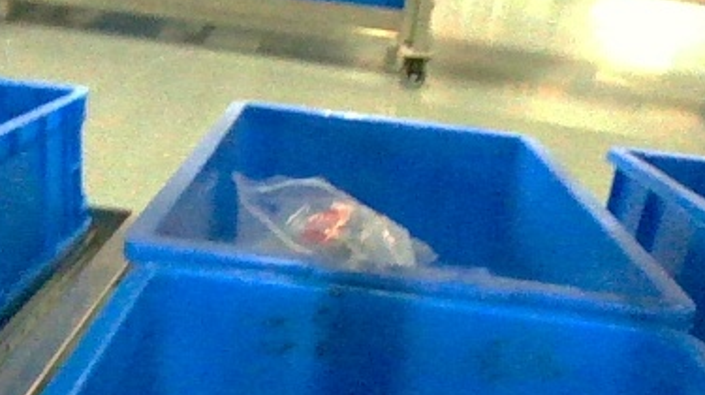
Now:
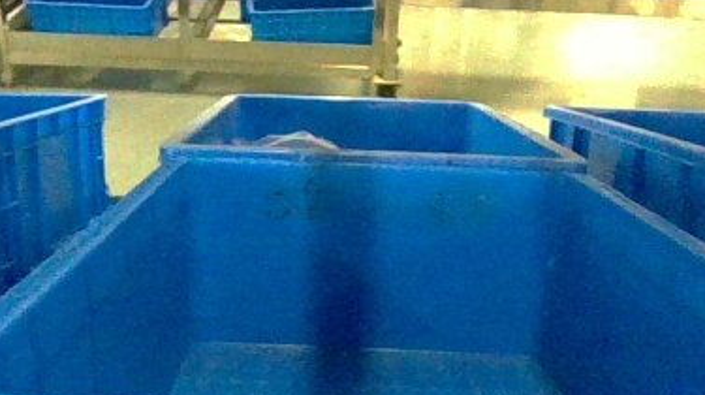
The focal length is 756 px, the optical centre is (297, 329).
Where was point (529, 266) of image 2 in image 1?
out of view
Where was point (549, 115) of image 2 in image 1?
[614, 161]
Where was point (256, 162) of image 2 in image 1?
[252, 280]
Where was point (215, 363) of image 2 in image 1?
out of view
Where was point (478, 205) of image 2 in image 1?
[544, 361]
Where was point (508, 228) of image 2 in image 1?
[579, 391]
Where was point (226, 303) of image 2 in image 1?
out of view
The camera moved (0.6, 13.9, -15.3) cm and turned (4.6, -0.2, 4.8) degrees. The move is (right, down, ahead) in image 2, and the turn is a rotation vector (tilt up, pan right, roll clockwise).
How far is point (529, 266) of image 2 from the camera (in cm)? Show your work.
Match in image 1: out of view, so can't triangulate
Estimated depth ≈ 60.8 cm
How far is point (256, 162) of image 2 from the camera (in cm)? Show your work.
Match in image 1: (252, 280)
Lens distortion: small
Corrected for the turn = (252, 280) rotated by (-4.6, 0.2, -4.8) degrees = (253, 345)
Parallax in y = 345 - 162 = 183 px
Pixels from centre = 345 - 329 = 16 px
Depth = (focal length * move down - pixels from centre * move ahead) / parallax = (756 * 13.9 - 16 * (-15.3)) / 183 = (10508.4 - (-244.8)) / 183 = 10753.2 / 183 = 58.8 cm
